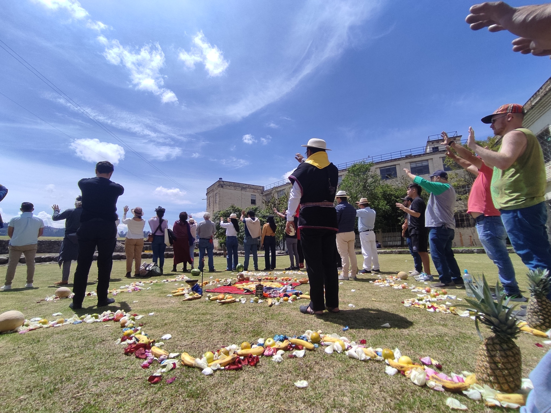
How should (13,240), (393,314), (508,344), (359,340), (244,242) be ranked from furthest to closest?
(244,242)
(13,240)
(393,314)
(359,340)
(508,344)

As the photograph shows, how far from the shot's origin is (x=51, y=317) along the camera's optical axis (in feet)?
11.4

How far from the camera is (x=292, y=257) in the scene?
9039 millimetres

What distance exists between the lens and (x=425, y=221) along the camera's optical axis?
5.57 m

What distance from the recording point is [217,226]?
3931 cm

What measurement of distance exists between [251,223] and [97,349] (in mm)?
6898

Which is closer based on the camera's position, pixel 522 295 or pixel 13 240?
pixel 522 295

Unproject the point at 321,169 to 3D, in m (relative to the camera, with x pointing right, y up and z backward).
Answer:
(0.66, 0.53, -3.66)

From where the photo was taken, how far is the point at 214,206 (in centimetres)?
5334

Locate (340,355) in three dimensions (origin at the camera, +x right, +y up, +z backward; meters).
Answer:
(0.55, -1.26, -2.18)

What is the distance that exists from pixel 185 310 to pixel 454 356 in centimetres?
316

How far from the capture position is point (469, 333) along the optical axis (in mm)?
2602

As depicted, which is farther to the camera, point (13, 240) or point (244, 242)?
point (244, 242)

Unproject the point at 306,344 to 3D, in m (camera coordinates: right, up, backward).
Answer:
(0.28, -1.25, -2.34)

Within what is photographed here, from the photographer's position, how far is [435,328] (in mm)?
2729

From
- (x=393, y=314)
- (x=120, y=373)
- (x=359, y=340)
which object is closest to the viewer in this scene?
(x=120, y=373)

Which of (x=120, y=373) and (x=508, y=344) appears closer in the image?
(x=508, y=344)

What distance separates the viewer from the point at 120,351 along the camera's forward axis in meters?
2.30

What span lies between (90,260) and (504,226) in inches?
226

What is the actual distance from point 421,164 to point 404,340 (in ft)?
136

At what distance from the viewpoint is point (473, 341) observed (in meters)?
2.40

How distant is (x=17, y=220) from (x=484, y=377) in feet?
30.1

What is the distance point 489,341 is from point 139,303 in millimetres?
4496
